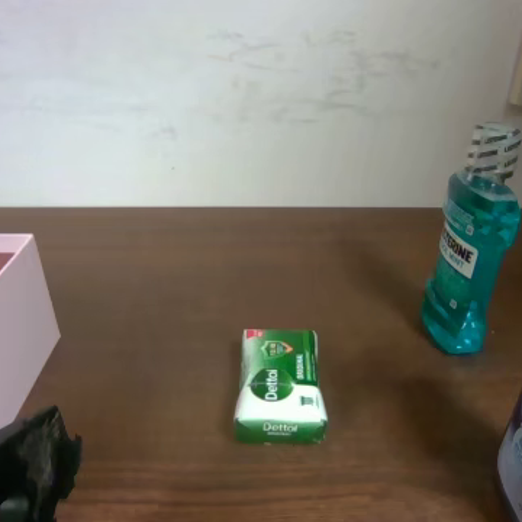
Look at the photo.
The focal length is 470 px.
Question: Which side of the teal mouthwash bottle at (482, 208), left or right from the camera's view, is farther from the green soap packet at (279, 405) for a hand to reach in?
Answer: Right

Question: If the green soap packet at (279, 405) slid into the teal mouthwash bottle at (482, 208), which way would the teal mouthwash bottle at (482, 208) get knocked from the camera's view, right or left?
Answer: Right

